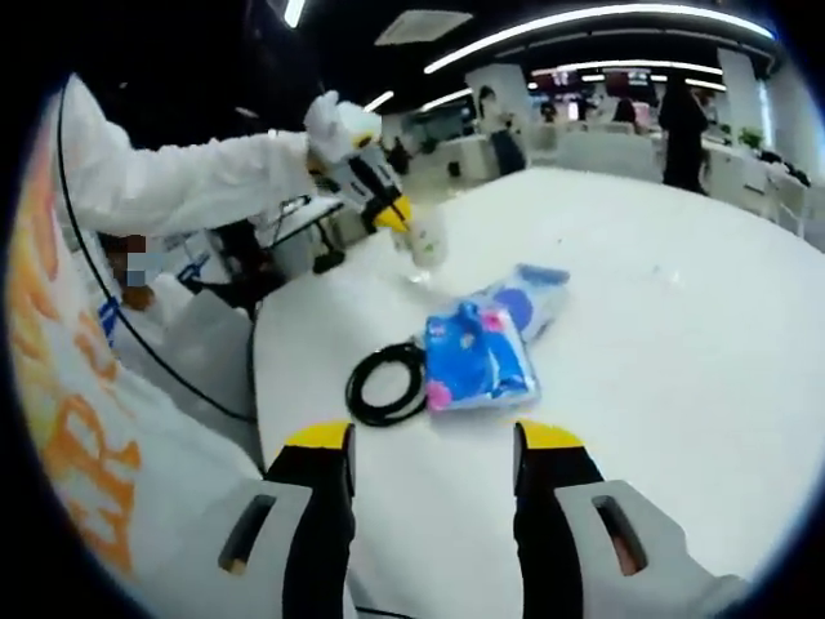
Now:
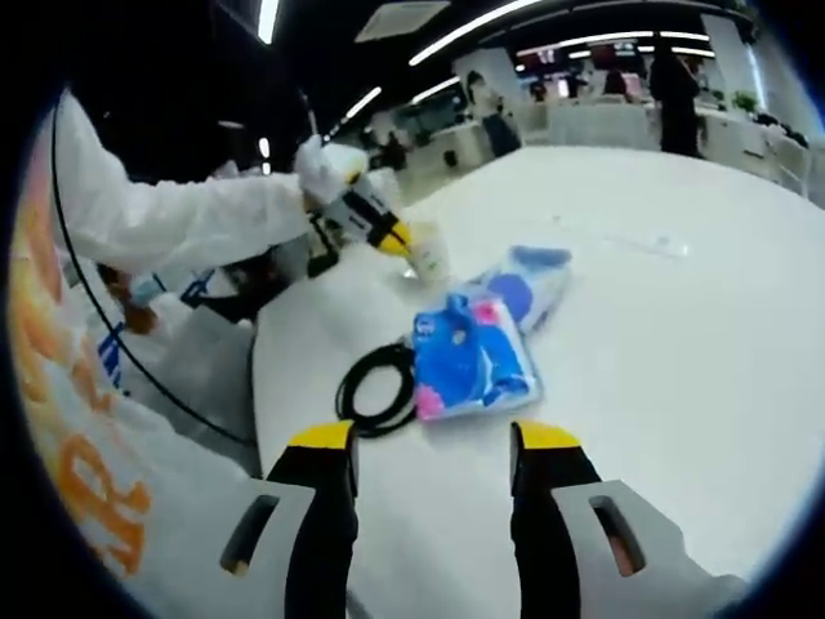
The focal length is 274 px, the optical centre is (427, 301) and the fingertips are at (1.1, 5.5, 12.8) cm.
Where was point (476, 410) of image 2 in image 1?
[483, 403]
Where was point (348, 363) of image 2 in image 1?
[358, 357]
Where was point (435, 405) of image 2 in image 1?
[444, 397]
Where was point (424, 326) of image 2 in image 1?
[436, 328]
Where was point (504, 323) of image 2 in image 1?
[508, 330]
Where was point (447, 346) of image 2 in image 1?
[456, 347]
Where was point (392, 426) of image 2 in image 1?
[401, 416]
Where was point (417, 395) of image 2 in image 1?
[427, 387]
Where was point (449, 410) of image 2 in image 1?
[457, 403]
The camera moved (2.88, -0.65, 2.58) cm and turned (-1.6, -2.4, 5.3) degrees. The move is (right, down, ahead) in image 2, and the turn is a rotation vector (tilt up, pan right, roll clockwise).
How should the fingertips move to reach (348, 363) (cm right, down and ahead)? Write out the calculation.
Match in image 1: (358, 357)
Lens distortion: small
With the camera's turn undone = (358, 357) rotated by (1.6, 2.4, -5.3) degrees = (375, 354)
Disparity in x = 375 - 348 = 27 px
Pixels from centre = 375 - 427 = -52 px
Depth = (focal length × move right - pixels from centre × move ahead) / disparity = (274 × 2.88 - (-52) × 2.58) / 27 = (789.12 - (-134.16)) / 27 = 923.28 / 27 = 34.2 cm
Right of the camera ≈ -10.4 cm
Down from the camera ≈ 8.0 cm
From the fingertips = (right, down, depth) - fingertips = (-10.4, 8.0, 34.2) - (1.1, 5.5, 12.8) = (-11.5, 2.5, 21.4) cm
Between the fingers? no
